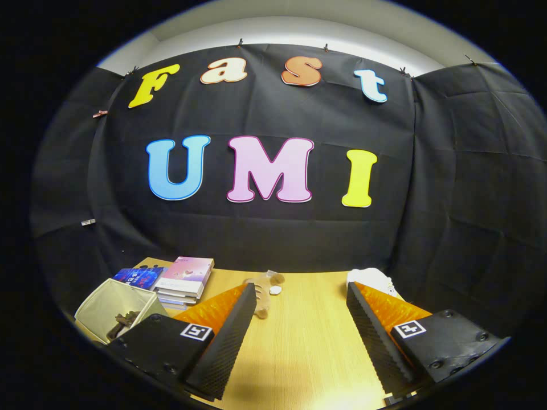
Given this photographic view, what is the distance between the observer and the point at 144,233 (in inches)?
32.37

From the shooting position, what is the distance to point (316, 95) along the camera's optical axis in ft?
2.379

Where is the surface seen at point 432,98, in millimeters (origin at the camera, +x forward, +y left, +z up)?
(552, -798, 685)

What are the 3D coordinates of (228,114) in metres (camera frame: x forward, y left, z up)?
(0.737, 0.217, 0.462)

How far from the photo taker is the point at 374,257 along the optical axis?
2.832 feet

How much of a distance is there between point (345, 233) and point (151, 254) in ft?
3.410

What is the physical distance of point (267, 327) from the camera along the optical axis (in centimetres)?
42.1

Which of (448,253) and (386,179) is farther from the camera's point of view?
(386,179)

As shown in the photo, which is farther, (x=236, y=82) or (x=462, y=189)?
(x=236, y=82)

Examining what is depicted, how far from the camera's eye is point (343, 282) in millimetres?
633

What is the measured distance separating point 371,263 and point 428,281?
1.155 feet

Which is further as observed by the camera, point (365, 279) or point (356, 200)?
point (356, 200)

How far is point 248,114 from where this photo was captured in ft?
2.424

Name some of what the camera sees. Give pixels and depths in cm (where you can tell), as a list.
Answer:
- beige open box (109, 310)
- wooden table (303, 341): 35.8 cm
- small tan plush toy (265, 293): 53.2 cm
- blue book (137, 277)
- white shoe (370, 279): 46.8 cm

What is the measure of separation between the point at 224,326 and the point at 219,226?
767mm

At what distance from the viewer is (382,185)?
0.798 metres

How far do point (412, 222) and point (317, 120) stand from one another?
76.7 centimetres

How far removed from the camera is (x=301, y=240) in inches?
32.66
